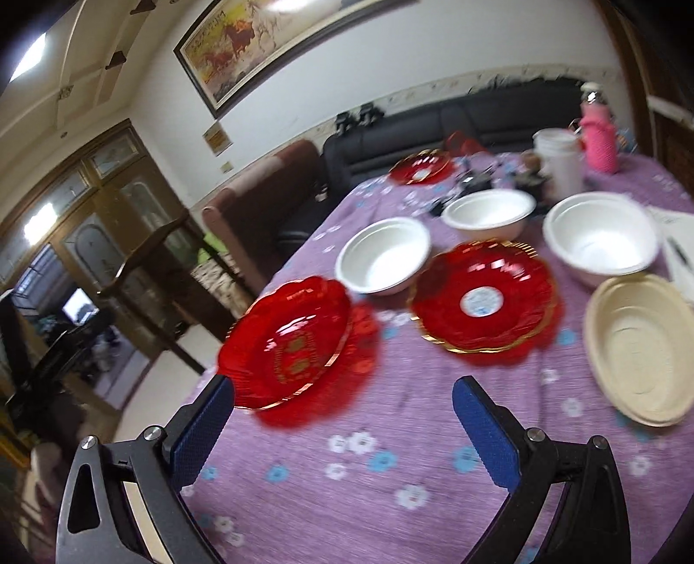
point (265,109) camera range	166 cm
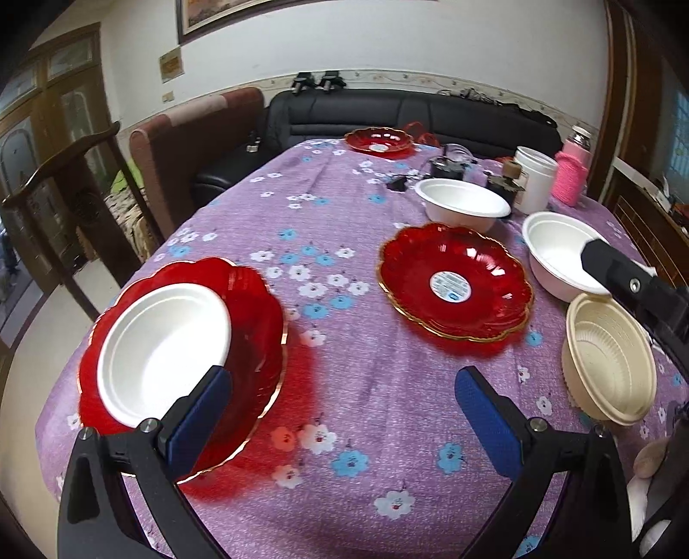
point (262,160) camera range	132 cm
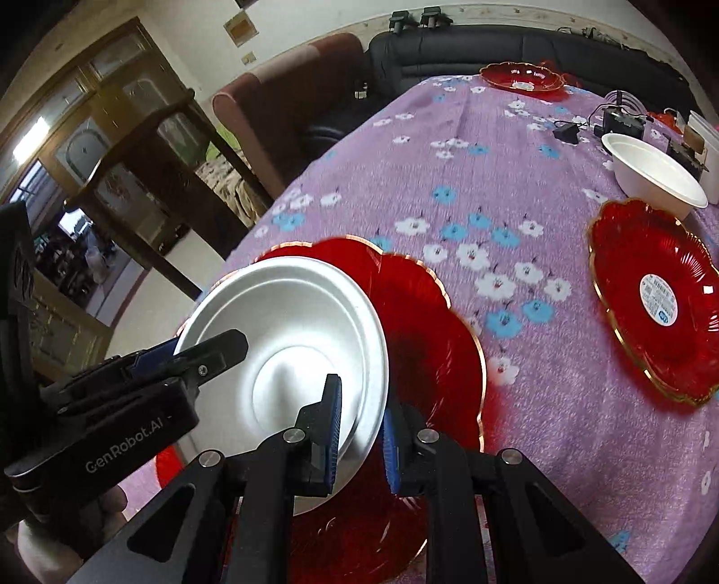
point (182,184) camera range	54 cm
